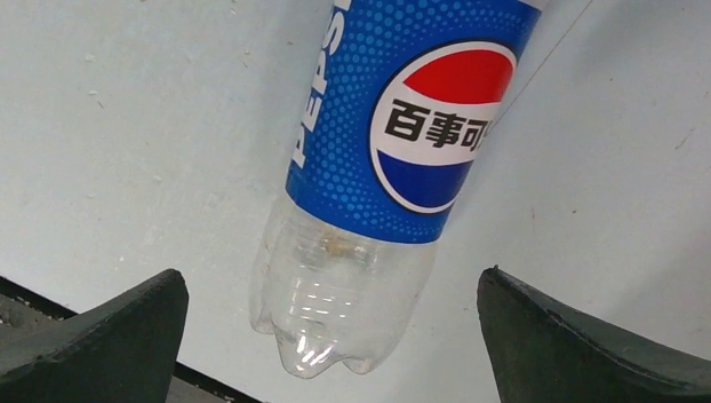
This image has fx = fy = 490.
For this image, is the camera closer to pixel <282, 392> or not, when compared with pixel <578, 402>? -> No.
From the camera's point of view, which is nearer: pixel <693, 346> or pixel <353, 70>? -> Pixel <353, 70>.
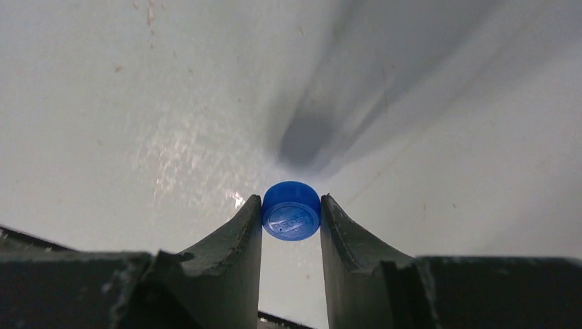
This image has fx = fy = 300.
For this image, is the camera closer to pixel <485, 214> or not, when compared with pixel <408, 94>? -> No.
